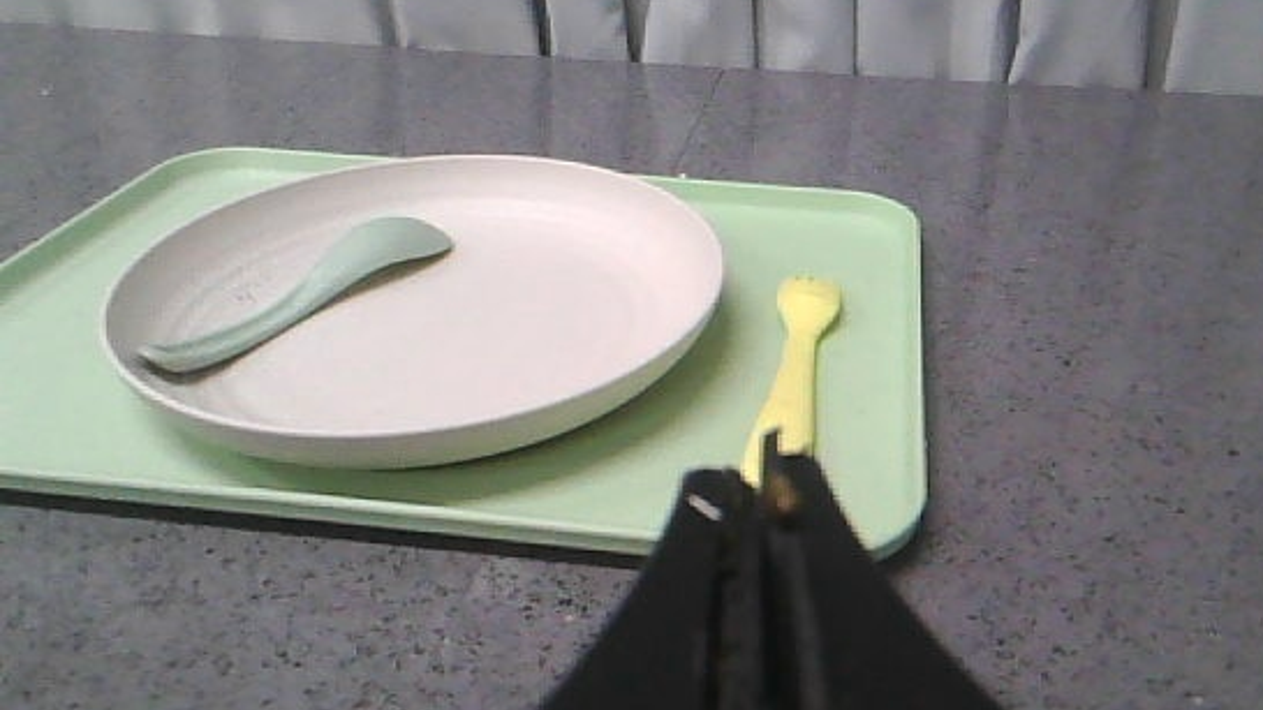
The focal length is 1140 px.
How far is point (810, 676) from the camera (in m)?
0.08
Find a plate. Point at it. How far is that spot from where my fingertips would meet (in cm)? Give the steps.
Where the fingertips would meet: at (762, 551), depth ~ 11.7 cm
Plate: at (579, 283), depth ~ 47.9 cm
Forward = object depth - fingertip depth = 47.9 - 11.7 = 36.2 cm
Right of the fingertips ~ -6.8 cm
Down from the fingertips ~ -1.3 cm
Distance = sqrt(forward**2 + right**2 + down**2) = sqrt(36.2**2 + (-6.8)**2 + (-1.3)**2) = 36.9 cm
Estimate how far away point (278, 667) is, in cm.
29.8
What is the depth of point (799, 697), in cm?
7.4
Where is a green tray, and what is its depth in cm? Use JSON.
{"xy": [597, 486], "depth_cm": 36.2}
